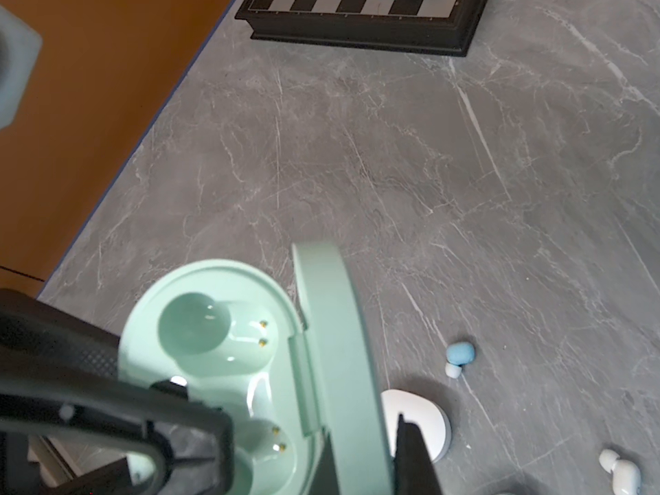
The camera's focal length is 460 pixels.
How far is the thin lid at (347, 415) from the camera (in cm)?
8.2
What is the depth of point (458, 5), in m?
0.462
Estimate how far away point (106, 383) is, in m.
0.092
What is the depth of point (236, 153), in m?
0.549
